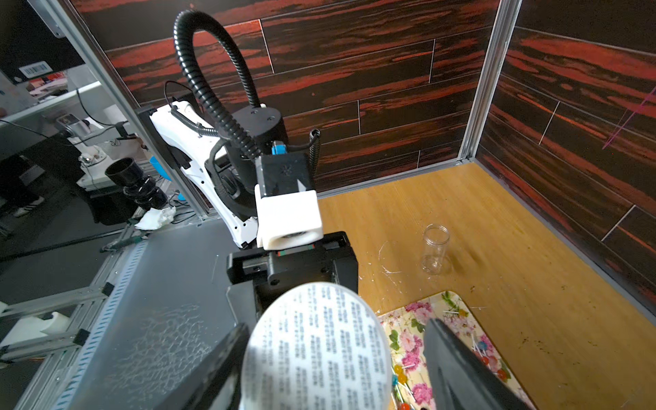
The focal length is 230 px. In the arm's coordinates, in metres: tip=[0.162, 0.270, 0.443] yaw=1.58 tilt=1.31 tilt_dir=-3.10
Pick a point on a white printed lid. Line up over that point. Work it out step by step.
White printed lid: pixel (316, 348)
Going straight down, the gripper lands: below the picture
Gap right in the picture ≈ -0.005 m
Gap up in the picture ≈ -0.009 m, ignoring height (the point only appears above the landing spot because of the viewpoint)
Picture right, in the arm's axes = (cos(yaw), sin(yaw)) = (cos(1.58), sin(1.58)) = (-0.009, 1.000)
Picture up, in the arm's axes = (-sin(yaw), cos(yaw)) = (-1.000, -0.009)
Move = gap right · picture right + gap up · picture up = -0.005 · (-0.009, 1.000) + (-0.009) · (-1.000, -0.009) = (0.009, -0.005) m
Target = tip + move = (0.162, 0.270) + (0.009, -0.005) = (0.171, 0.265) m
Distance to move = √(0.009² + (-0.005)²) = 0.010 m
Lined up to begin with (within 0.02 m)? 0.010 < 0.02, so yes
